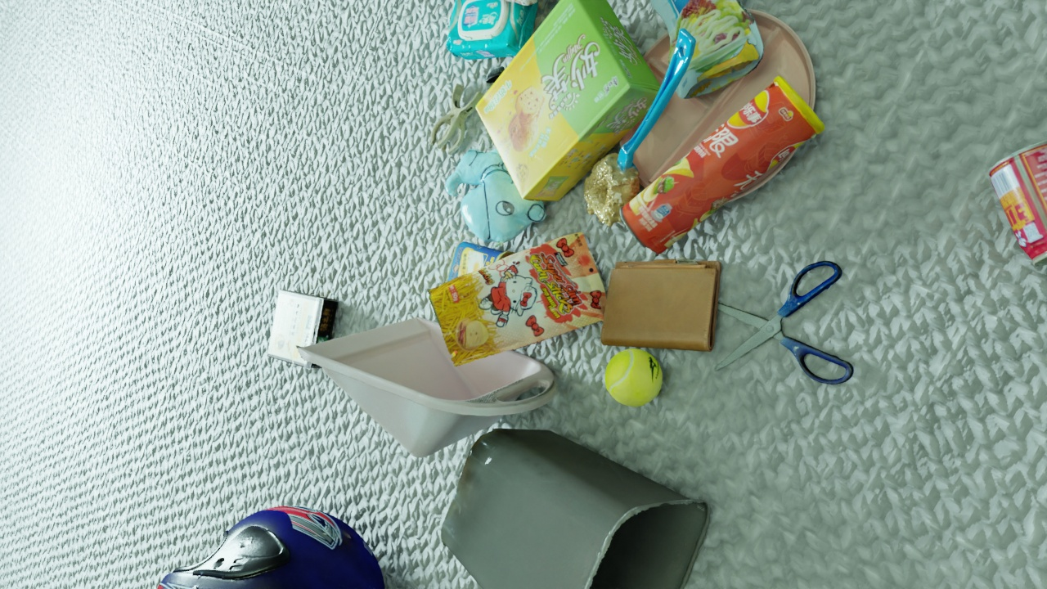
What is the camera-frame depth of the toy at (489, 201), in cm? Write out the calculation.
Opposite edges: (461, 157), (526, 228)
Real size across the view ≈ 13.0 cm
Size in the image = √((526 − 461)² + (228 − 157)²) = 96 px
Focal length ≈ 750 px
Distance = focal length × real size ÷ size in the image = 750 × 13.0 ÷ 96 = 101.6 cm
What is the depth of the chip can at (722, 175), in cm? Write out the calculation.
Opposite edges: (638, 240), (804, 100)
Real size across the view ≈ 23.0 cm
Size in the image = √((804 − 638)² + (240 − 100)²) = 217 px
Distance = focal length × real size ÷ size in the image = 750 × 23.0 ÷ 217 = 79.5 cm
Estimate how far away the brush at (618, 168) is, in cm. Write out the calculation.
Opposite edges: (695, 40), (588, 212)
Real size across the view ≈ 22.8 cm
Size in the image = √((695 − 588)² + (212 − 40)²) = 203 px
Distance = focal length × real size ÷ size in the image = 750 × 22.8 ÷ 203 = 84.2 cm
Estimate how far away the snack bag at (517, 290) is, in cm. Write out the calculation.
Opposite edges: (440, 328), (598, 273)
Real size across the view ≈ 20.6 cm
Size in the image = √((598 − 440)² + (328 − 273)²) = 167 px
Distance = focal length × real size ÷ size in the image = 750 × 20.6 ÷ 167 = 92.5 cm
